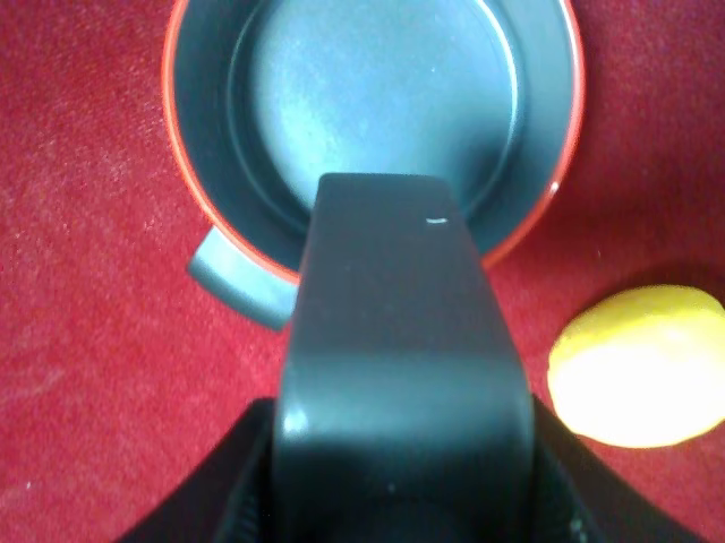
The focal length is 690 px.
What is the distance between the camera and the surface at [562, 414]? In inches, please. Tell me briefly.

11.7 inches or so.

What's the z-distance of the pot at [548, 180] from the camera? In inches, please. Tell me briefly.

The camera is 9.7 inches from the pot at [548, 180].

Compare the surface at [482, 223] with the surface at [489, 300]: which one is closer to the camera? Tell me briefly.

The surface at [489, 300] is nearer the lens.

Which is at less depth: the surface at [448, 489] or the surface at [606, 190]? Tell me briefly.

The surface at [448, 489] is closest.

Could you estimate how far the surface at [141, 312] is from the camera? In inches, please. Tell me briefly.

It's roughly 13.1 inches from the lens.

